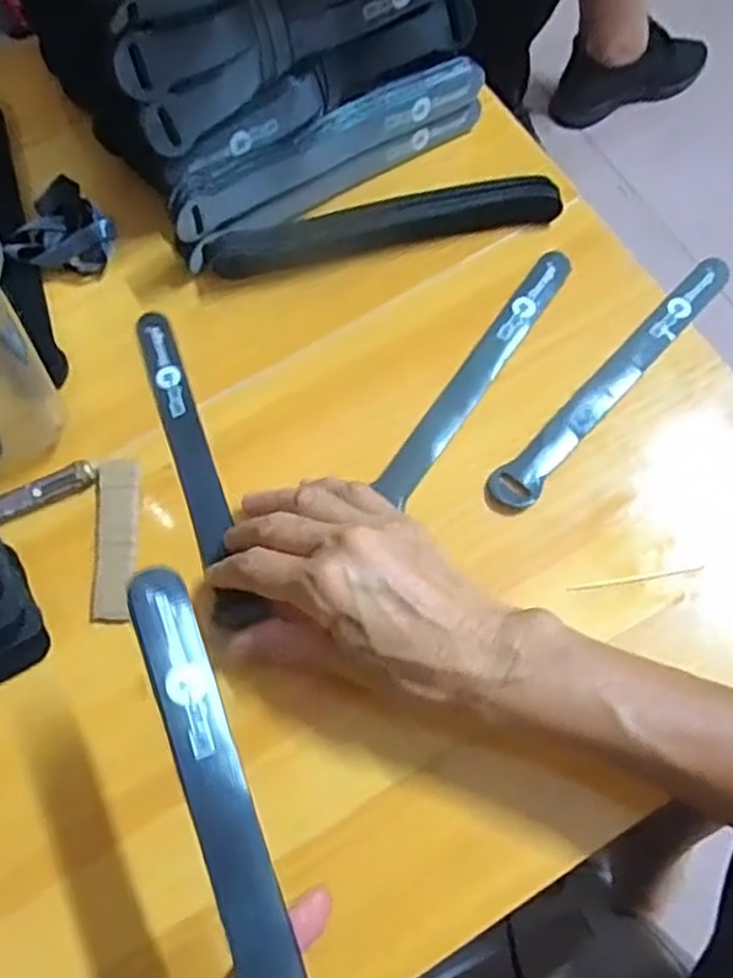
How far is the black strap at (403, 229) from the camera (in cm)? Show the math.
Edge pixels: (202, 258), (560, 195)
Physical span ≈ 21.0 cm
Apparent span = √((560 - 202)² + (258 - 195)²) = 364 px
Focal length ≈ 750 px
Distance from the camera = focal length × physical span / apparent span = 750 × 21.0 / 364 = 43.3 cm
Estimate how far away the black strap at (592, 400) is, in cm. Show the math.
Edge pixels: (729, 268), (494, 508)
Physical span ≈ 18.5 cm
Apparent span = √((729 - 494)² + (508 - 268)²) = 336 px
Distance from the camera = focal length × physical span / apparent span = 750 × 18.5 / 336 = 41.3 cm
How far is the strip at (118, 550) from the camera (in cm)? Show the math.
Edge pixels: (119, 459), (114, 623)
Physical span ≈ 8.5 cm
Apparent span = √((119 - 114)² + (623 - 459)²) = 164 px
Distance from the camera = focal length × physical span / apparent span = 750 × 8.5 / 164 = 38.9 cm
